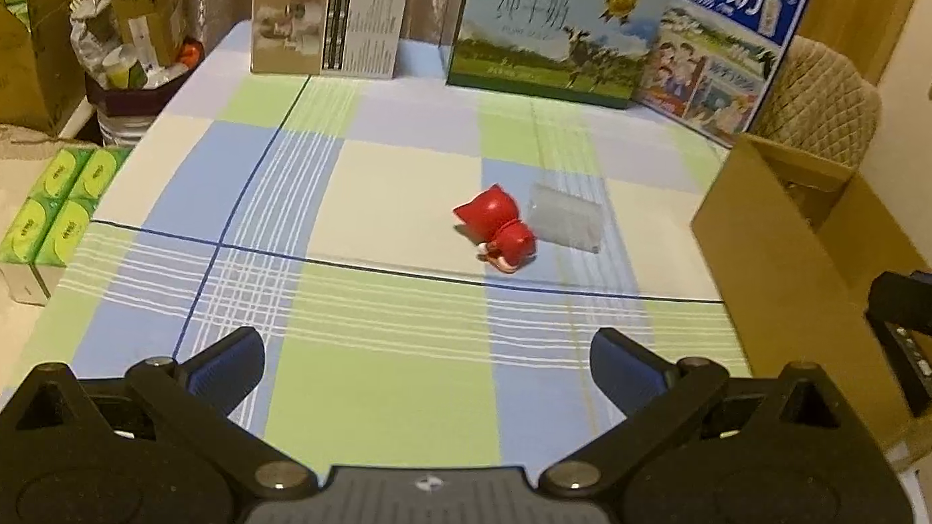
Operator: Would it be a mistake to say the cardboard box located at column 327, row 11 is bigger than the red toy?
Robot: No.
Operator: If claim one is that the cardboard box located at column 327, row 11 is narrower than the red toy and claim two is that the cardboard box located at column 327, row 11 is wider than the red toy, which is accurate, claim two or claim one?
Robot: Claim two.
